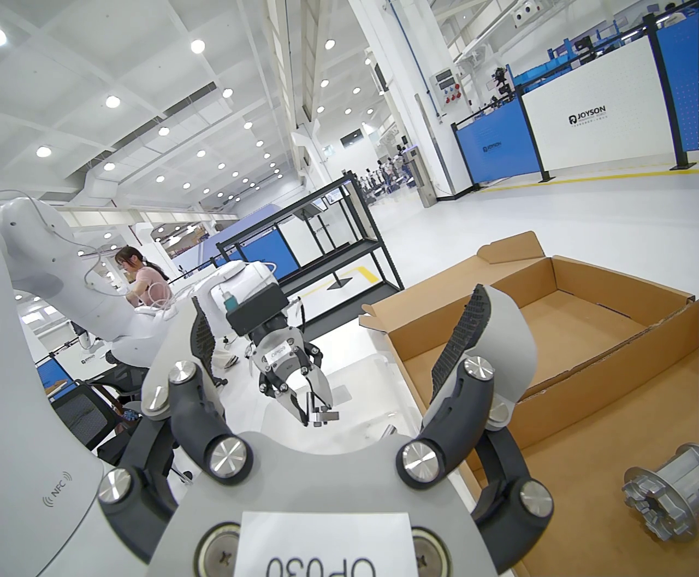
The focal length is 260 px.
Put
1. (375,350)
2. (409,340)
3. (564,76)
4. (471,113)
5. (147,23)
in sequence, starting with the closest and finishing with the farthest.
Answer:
(409,340), (375,350), (564,76), (147,23), (471,113)

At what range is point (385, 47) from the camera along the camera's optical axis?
3.461m

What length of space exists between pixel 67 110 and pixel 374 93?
5.262 metres

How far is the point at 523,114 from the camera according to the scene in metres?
2.989

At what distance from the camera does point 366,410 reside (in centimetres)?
40.2

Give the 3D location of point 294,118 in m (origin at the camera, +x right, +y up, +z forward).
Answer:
(-0.865, 3.370, 5.407)

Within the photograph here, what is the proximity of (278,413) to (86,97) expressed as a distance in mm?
4948

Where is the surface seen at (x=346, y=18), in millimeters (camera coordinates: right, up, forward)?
(176, 4037, 3838)

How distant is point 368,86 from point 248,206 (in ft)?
12.173

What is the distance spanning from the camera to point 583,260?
1.552m

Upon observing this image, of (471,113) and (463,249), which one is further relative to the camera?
(471,113)

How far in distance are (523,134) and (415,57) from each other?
1.776 meters

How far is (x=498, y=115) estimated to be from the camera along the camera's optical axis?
3285mm

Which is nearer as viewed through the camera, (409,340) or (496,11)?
(409,340)

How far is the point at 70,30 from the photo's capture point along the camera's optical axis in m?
2.364

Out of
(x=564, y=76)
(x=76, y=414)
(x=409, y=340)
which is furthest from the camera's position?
(x=564, y=76)

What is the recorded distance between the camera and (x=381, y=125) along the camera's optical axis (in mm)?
5800

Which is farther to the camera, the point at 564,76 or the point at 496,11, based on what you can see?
the point at 496,11

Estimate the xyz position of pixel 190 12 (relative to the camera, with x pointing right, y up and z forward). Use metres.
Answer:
(-1.693, 3.194, 2.903)

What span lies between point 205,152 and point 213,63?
2.156 meters

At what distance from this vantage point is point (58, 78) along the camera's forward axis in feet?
9.074

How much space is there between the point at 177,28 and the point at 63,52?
4.128 feet

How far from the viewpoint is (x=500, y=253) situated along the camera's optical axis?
0.581 m
